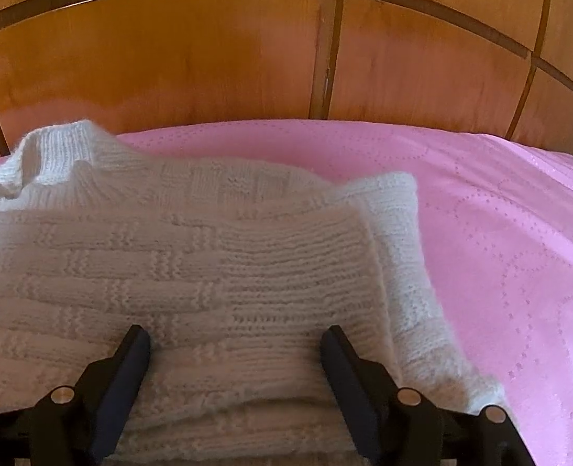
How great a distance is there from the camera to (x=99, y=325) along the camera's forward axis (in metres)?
0.104

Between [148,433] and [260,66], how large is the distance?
34.8 centimetres

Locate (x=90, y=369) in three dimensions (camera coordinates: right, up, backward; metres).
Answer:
(-0.055, -0.039, -0.074)

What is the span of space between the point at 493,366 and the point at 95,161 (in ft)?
0.947

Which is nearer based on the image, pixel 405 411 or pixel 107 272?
pixel 405 411

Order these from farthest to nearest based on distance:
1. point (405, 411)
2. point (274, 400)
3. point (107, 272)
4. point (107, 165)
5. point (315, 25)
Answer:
point (315, 25)
point (107, 165)
point (107, 272)
point (274, 400)
point (405, 411)

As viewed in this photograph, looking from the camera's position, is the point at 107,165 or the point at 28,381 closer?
the point at 28,381

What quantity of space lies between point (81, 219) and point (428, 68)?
0.443 m

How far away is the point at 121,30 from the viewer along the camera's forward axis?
0.248m

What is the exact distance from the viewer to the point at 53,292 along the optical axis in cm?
10.8

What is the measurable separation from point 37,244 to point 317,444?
0.152 m

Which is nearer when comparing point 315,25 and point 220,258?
point 220,258

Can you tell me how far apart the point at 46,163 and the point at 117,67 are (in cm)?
14.6

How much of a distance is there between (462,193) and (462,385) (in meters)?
0.230

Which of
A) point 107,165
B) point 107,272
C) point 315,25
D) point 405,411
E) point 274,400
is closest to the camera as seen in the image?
point 405,411

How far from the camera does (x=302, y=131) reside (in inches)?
13.00

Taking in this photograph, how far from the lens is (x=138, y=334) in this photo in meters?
0.095

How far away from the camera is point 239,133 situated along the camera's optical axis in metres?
0.313

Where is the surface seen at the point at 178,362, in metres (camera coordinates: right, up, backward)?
(-0.036, -0.044, -0.099)

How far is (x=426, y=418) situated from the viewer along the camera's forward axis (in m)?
0.067

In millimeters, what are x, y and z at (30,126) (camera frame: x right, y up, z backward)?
(-287, 132, -272)

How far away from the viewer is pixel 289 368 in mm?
103

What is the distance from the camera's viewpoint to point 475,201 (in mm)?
275
